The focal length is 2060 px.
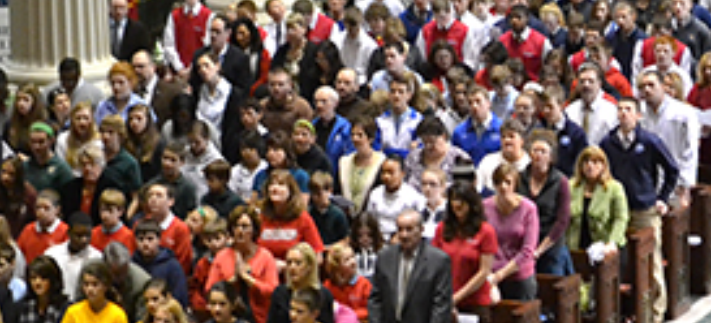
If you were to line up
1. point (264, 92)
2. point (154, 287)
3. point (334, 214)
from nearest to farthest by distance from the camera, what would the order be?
point (154, 287)
point (334, 214)
point (264, 92)

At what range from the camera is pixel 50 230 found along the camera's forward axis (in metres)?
12.7

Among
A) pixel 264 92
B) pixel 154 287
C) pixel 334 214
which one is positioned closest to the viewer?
pixel 154 287

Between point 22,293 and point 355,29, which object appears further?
point 355,29

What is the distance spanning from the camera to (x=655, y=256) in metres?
14.9

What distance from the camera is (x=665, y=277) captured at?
15.4 metres

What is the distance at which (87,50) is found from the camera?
1783 centimetres

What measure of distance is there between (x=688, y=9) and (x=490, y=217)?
4.94 metres

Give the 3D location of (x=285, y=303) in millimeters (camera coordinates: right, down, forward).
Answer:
(-387, 782, 11387)

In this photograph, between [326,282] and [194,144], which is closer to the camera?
[326,282]

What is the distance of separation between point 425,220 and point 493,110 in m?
2.17

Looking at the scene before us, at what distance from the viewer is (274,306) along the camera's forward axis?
451 inches

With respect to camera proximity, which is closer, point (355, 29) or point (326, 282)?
point (326, 282)

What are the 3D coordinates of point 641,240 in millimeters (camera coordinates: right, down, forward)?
(2024, 561, 14539)

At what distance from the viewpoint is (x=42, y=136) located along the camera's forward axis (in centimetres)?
1407

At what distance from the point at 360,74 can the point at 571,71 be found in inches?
72.7

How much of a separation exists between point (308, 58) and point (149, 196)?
5.00 meters

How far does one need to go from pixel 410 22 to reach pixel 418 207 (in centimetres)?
590

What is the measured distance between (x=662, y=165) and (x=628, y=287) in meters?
0.91

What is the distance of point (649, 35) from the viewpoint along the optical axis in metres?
16.8

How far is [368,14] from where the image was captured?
17.9 m

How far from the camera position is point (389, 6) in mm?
19203

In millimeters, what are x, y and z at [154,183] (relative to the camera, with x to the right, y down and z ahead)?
(-1220, 135, 12597)
